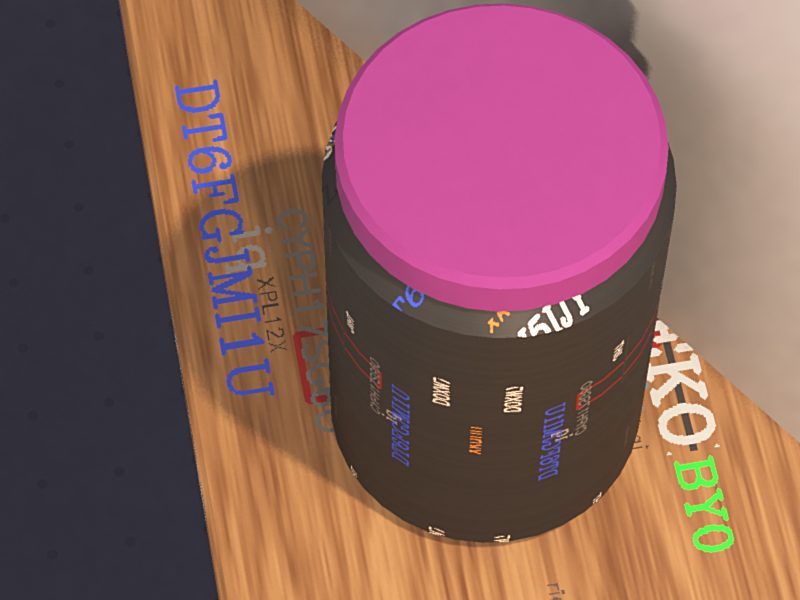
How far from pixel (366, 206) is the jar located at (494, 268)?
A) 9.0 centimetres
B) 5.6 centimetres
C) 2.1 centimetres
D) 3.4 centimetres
D
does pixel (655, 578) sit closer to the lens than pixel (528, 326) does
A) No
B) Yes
A
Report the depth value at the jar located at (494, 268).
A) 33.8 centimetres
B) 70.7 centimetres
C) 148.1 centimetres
B
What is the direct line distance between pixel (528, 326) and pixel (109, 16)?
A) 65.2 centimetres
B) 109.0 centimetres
B
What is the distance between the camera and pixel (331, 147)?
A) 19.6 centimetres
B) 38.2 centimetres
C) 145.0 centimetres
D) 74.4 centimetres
D
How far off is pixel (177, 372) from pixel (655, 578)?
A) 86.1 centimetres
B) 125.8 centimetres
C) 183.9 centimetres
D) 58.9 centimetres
A
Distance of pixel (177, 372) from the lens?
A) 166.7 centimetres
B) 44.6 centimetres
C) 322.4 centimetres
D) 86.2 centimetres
A
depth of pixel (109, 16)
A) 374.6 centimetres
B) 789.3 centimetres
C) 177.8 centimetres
C
